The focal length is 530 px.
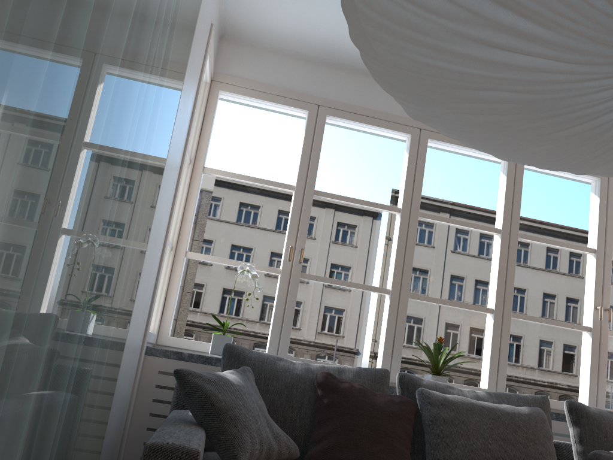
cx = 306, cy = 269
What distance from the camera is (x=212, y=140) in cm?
3035

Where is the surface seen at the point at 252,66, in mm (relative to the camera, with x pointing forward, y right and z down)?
(3353, -343, -1285)

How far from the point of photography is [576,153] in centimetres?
135

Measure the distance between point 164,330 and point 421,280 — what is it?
52.0 meters

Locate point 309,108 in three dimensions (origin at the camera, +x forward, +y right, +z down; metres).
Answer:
(3.36, 0.02, -1.03)

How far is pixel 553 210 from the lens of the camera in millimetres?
24457

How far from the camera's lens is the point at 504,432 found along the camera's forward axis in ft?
7.83

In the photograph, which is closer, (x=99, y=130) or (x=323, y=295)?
(x=99, y=130)

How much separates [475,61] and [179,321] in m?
59.7

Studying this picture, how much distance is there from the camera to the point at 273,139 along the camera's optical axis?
30.0 metres

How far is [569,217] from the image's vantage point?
78.8 feet

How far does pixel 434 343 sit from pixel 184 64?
6.20 feet

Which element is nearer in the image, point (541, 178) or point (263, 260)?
point (541, 178)

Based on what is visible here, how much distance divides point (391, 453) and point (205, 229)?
59.4 meters

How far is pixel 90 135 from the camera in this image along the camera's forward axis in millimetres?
1136

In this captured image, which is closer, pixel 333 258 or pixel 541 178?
pixel 541 178

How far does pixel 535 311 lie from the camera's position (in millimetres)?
48974

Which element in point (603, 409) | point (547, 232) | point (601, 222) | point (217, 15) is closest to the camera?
point (603, 409)

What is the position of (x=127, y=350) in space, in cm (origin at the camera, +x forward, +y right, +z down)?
(213, -72, 32)

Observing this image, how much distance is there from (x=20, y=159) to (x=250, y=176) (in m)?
2.46

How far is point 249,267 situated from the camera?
117 inches

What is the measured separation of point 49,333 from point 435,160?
27916 mm

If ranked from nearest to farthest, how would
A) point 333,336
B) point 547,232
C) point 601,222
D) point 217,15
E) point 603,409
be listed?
point 603,409 → point 217,15 → point 601,222 → point 547,232 → point 333,336
